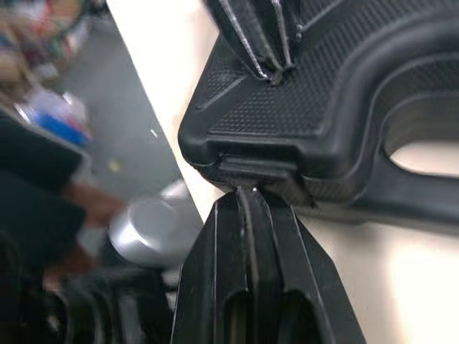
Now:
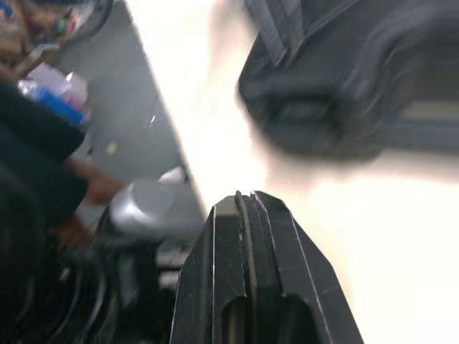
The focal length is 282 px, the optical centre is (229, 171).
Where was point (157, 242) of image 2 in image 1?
[159, 268]
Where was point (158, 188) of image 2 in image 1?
[158, 206]
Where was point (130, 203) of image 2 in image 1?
[130, 226]
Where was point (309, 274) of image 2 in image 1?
on the gripper
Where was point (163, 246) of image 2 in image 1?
[167, 269]
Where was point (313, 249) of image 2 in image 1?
on the gripper
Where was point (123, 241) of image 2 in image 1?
[123, 267]
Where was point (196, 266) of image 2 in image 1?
on the gripper
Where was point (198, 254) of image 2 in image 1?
on the gripper
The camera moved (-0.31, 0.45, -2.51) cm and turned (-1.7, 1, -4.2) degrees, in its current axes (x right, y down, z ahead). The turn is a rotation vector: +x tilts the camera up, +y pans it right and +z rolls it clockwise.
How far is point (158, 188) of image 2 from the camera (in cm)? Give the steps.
In image 1: (158, 206)
Lens distortion: small
Without the rotation = (158, 206) rotated by (1.7, -1, 4.2) degrees = (151, 192)
Shift in x = 151 − 158 = -7 px, too small to triangulate
Depth ≈ 39.9 cm
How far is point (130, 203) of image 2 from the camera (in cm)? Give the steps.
In image 1: (130, 226)
Lens distortion: small
Without the rotation = (130, 226) rotated by (1.7, -1, 4.2) degrees = (121, 210)
Shift in x = 121 − 130 = -9 px, too small to triangulate
Depth ≈ 36.8 cm
